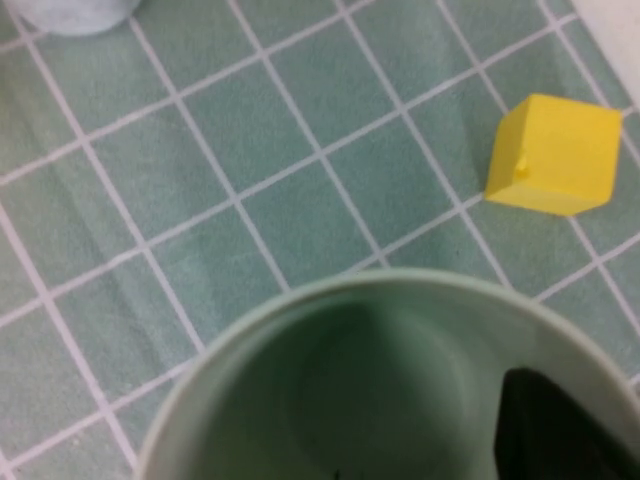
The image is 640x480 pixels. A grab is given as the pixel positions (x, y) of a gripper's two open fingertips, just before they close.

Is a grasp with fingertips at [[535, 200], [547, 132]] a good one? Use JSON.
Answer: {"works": false, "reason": "too_narrow"}

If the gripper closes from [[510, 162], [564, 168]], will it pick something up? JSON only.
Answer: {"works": false, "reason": "too_narrow"}

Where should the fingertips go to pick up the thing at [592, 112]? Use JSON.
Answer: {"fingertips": [[532, 251], [549, 83]]}

